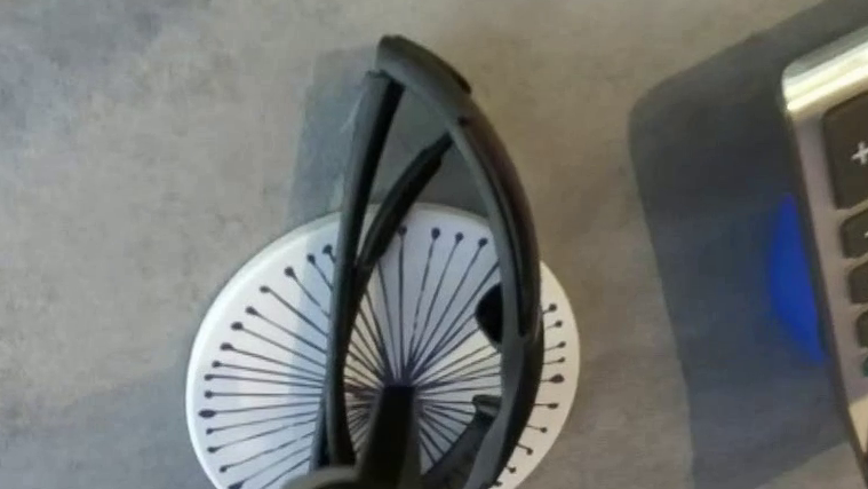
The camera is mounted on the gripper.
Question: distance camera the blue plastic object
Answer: In this image, the depth of the blue plastic object is roughly 24.0 cm.

